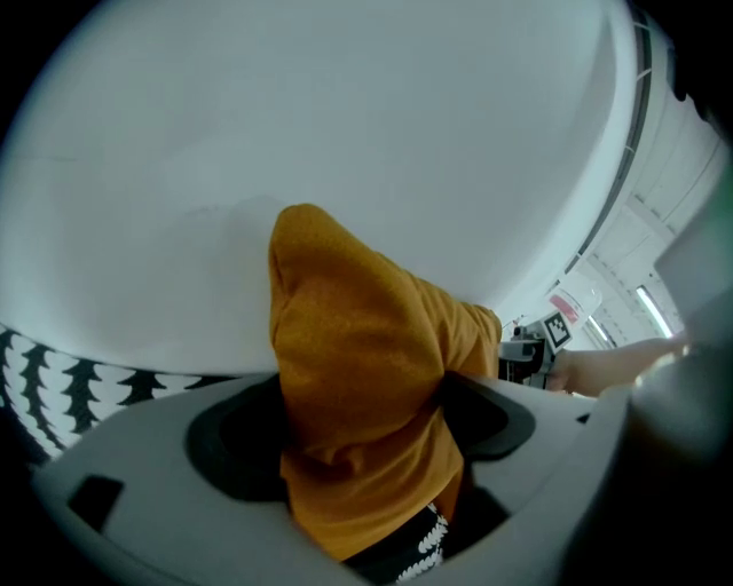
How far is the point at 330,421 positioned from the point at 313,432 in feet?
0.04

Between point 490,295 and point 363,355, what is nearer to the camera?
point 363,355

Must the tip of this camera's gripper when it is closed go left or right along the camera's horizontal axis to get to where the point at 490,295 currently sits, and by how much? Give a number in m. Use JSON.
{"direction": "right", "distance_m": 0.221}

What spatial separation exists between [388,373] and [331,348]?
0.101 feet

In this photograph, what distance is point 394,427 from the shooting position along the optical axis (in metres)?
0.08

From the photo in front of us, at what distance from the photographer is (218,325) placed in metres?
0.08

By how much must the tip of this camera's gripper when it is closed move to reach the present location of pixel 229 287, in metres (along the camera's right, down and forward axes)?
(-0.079, -0.056, -0.034)

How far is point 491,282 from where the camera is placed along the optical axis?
0.24 metres

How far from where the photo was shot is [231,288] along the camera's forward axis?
0.251 ft

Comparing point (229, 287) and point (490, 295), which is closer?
point (229, 287)

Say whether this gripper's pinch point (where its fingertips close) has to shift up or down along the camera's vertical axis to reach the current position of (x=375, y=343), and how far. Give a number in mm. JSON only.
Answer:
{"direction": "up", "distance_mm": 28}

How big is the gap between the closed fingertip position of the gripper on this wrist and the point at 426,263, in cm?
8.9

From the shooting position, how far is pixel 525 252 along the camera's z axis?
239 millimetres

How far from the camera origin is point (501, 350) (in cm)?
21.9

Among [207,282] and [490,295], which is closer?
[207,282]

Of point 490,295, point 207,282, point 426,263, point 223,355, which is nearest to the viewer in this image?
point 207,282

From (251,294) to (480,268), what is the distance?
22.3 cm

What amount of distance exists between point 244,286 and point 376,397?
89mm

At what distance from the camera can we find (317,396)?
0.248 feet

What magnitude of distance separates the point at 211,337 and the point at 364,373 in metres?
0.10

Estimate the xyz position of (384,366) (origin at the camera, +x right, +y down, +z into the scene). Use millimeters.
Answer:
(8, 37, 81)

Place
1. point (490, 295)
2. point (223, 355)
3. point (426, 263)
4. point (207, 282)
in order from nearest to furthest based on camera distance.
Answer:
point (207, 282)
point (223, 355)
point (426, 263)
point (490, 295)

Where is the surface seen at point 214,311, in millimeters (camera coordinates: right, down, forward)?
(-84, 11, 77)

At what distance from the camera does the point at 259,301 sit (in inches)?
3.43

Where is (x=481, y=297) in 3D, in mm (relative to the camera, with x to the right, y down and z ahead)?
(185, 8, 251)

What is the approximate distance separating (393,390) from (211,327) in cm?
10.9

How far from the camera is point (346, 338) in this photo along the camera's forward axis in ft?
0.26
